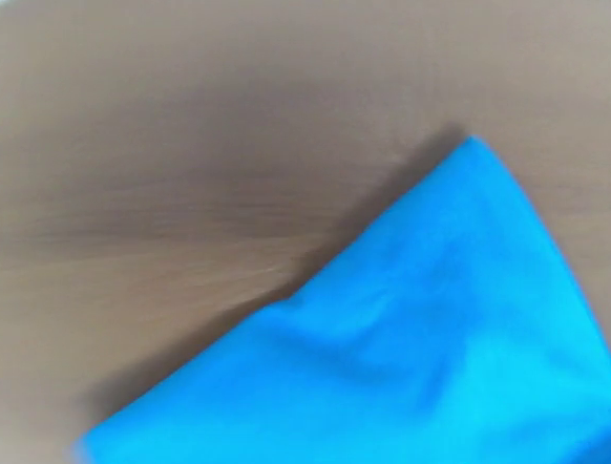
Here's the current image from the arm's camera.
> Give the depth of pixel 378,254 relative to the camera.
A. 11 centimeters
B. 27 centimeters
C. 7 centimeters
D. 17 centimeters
D
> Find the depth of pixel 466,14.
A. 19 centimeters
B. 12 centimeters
A
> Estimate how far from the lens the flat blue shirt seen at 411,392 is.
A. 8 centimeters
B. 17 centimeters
B
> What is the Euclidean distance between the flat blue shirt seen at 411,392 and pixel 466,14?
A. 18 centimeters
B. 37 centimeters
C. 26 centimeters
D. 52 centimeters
A
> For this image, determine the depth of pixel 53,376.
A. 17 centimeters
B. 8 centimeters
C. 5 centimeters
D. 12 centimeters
A
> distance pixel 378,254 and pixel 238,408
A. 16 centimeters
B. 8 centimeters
B
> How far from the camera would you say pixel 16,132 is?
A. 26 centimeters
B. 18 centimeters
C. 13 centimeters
B
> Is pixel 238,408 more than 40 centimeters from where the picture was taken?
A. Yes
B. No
B
